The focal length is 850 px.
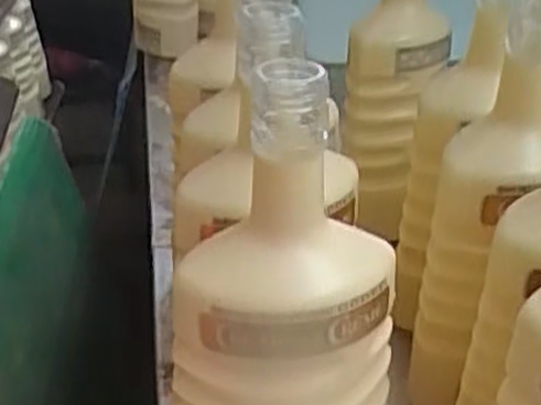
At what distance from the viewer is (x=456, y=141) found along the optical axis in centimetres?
48.4

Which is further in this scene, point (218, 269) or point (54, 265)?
point (54, 265)

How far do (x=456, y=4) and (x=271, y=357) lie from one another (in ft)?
1.83

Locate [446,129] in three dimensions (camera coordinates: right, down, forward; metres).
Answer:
(0.103, -0.042, 0.508)

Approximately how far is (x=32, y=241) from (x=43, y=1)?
745 millimetres

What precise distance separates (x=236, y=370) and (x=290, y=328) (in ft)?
0.10

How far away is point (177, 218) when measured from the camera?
16.51 inches

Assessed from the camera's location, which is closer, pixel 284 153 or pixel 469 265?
pixel 284 153

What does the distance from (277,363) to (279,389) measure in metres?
0.01

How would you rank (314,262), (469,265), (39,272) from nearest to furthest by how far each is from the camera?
(314,262) → (469,265) → (39,272)

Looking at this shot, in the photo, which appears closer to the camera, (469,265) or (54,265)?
(469,265)

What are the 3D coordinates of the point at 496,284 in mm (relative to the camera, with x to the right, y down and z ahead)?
(107, 39, 404)

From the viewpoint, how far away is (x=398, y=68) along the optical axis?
62.7 centimetres

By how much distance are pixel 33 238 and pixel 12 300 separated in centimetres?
10.1

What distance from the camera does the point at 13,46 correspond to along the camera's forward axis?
1219 mm

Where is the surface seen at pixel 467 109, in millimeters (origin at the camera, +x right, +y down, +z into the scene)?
(112, -52, 493)

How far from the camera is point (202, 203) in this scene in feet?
1.40

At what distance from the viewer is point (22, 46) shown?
4.055 feet

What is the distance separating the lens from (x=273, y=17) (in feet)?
1.34

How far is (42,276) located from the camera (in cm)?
80.3

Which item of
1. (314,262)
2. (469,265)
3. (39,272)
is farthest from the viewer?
(39,272)

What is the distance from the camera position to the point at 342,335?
0.36 meters
